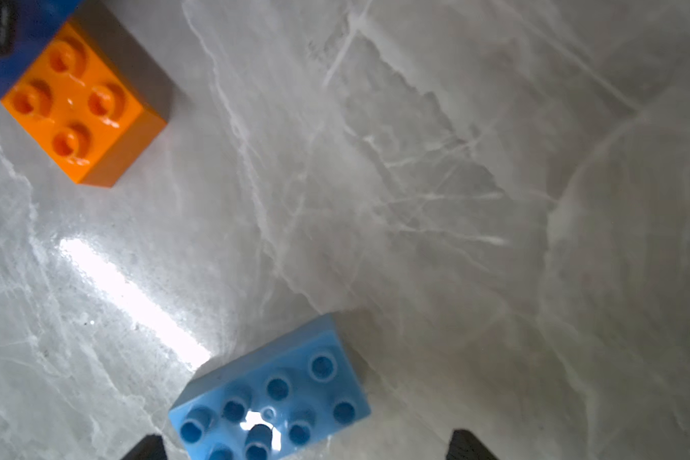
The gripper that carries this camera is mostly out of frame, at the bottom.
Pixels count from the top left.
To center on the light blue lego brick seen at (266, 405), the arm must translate left.
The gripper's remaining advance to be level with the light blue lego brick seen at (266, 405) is 0.019 metres.
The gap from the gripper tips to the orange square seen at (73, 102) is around 0.119 metres.
